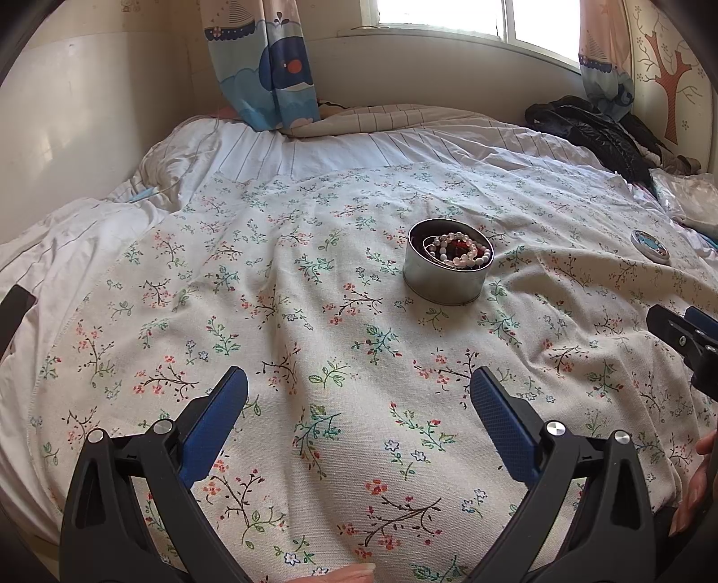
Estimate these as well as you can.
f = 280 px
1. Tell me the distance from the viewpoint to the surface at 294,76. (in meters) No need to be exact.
0.74
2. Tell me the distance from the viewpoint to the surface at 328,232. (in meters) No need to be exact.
0.37
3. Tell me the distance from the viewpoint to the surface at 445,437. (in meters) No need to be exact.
0.17
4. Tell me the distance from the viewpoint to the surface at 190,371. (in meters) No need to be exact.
0.21
